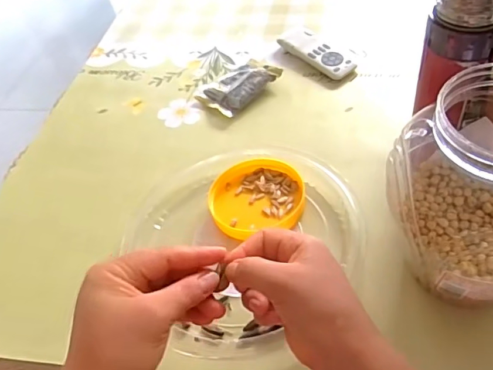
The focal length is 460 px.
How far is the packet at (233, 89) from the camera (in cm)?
61.2
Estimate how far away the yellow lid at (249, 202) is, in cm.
48.4
